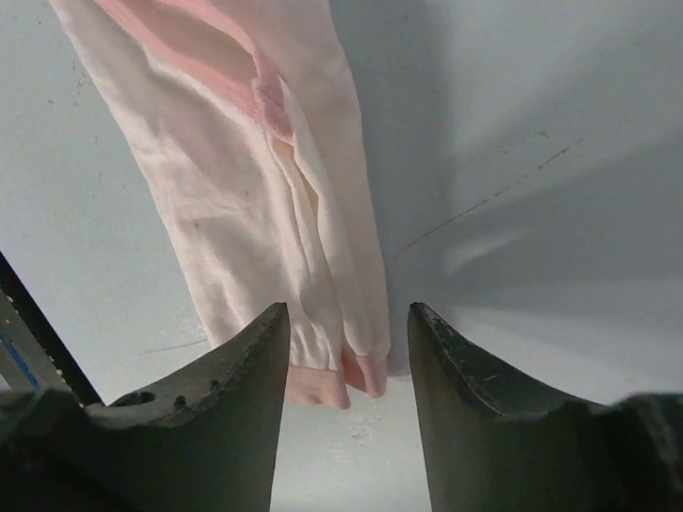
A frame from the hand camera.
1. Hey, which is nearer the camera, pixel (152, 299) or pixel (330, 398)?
pixel (330, 398)
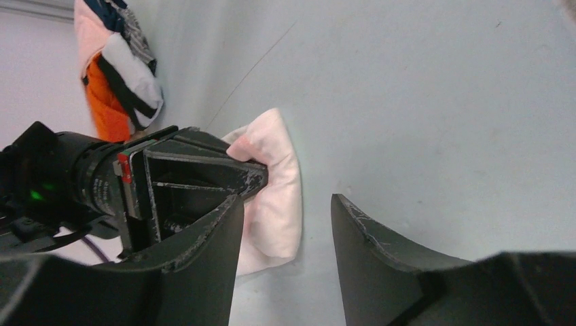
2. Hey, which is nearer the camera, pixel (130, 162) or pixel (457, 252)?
pixel (457, 252)
